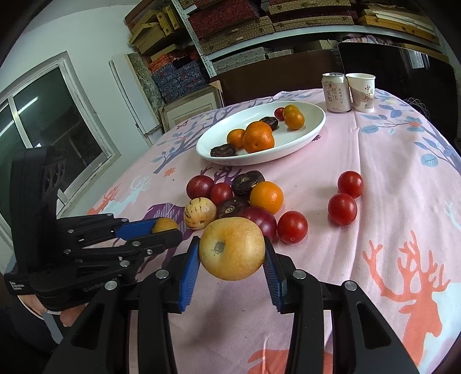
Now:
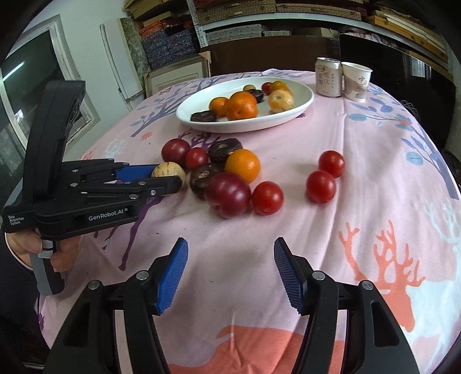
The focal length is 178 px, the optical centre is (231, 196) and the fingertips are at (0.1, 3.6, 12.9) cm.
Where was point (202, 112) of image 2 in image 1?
[221, 146]
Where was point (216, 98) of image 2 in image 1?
[233, 131]
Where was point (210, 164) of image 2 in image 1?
[235, 199]
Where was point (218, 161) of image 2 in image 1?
[242, 195]
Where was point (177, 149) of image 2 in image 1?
[201, 186]
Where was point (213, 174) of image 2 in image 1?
[239, 209]
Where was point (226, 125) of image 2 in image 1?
[246, 158]
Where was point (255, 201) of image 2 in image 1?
[280, 232]
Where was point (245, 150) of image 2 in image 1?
[267, 182]
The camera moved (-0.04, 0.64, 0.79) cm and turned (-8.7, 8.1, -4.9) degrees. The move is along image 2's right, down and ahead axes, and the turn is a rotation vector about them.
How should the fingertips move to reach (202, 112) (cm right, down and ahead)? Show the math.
Match in image 1: (221, 146)
Lens distortion: small
With the camera's turn undone = (221, 146) rotated by (8.7, -8.1, 4.9) degrees = (200, 112)
Shift in x = 200 - 202 = -2 px, too small to triangulate
Estimated depth: about 26.8 cm
Right of the camera: about -4.8 cm
Down from the camera: about -13.8 cm
From the fingertips = (right, down, depth) - fingertips = (-4.8, -13.8, 26.8) - (0.1, 3.6, 12.9) = (-4.9, -17.4, 13.9) cm
Is that point where the fingertips would close? no
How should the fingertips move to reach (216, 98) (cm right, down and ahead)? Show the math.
Match in image 1: (233, 131)
Lens distortion: too large to triangulate
Estimated depth: about 27.4 cm
Right of the camera: about -2.5 cm
Down from the camera: about -16.9 cm
From the fingertips = (right, down, depth) - fingertips = (-2.5, -16.9, 27.4) - (0.1, 3.6, 12.9) = (-2.6, -20.5, 14.5) cm
Is that point where the fingertips would close? no
